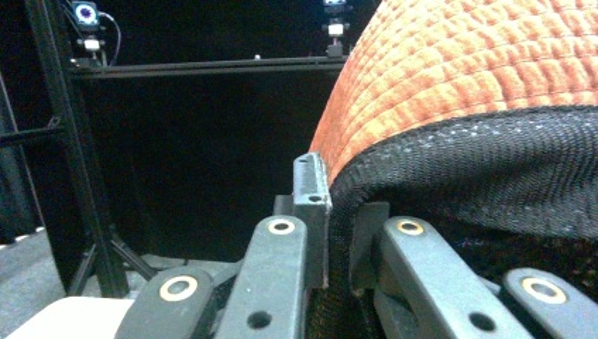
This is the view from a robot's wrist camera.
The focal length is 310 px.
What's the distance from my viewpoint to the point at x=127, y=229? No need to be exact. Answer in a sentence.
The point at x=127, y=229 is at a depth of 57 in.
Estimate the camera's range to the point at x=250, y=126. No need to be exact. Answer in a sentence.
In this image, the depth of the point at x=250, y=126 is roughly 50 in.
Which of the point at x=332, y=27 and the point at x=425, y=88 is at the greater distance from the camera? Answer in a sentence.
Looking at the point at x=332, y=27 and the point at x=425, y=88, the one further back is the point at x=332, y=27.
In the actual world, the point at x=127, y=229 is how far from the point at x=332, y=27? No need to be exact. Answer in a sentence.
The point at x=127, y=229 and the point at x=332, y=27 sit about 50 in from each other.
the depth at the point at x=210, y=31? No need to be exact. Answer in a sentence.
From the lens, the point at x=210, y=31 is about 47 in away.
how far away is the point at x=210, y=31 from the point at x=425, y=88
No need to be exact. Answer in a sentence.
The direct distance between the point at x=425, y=88 and the point at x=210, y=31 works out to 51 in.
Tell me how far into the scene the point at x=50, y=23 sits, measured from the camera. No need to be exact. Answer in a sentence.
The distance from the camera to the point at x=50, y=23 is 41 in.
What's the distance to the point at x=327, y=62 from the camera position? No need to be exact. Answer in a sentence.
In camera coordinates, the point at x=327, y=62 has a depth of 41 in.
